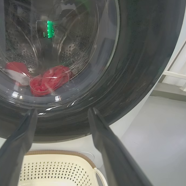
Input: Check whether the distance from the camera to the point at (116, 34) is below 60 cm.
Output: Yes
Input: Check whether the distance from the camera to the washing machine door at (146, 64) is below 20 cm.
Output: No
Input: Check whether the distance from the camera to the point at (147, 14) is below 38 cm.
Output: Yes
